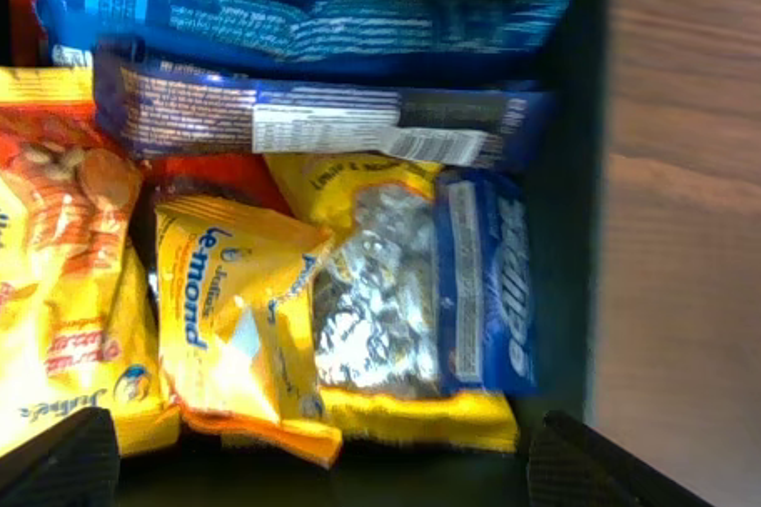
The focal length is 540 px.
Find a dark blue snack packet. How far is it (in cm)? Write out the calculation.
Pixel: (479, 212)
Edges: (479, 171), (488, 389)
Span in the image = √((488 - 479)² + (389 - 171)²) = 218 px
Actual span ≈ 7.3 cm
Depth = focal length × actual span / span in the image = 540 × 7.3 / 218 = 18.1 cm
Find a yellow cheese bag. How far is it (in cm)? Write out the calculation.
Pixel: (239, 256)
Edges: (243, 205), (252, 438)
Span in the image = √((252 - 243)² + (438 - 205)²) = 233 px
Actual span ≈ 6.9 cm
Depth = focal length × actual span / span in the image = 540 × 6.9 / 233 = 16.0 cm
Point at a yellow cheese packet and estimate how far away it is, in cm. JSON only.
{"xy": [361, 194], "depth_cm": 18.0}
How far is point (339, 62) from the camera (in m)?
0.170
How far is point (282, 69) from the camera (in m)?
0.167
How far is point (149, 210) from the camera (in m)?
0.178
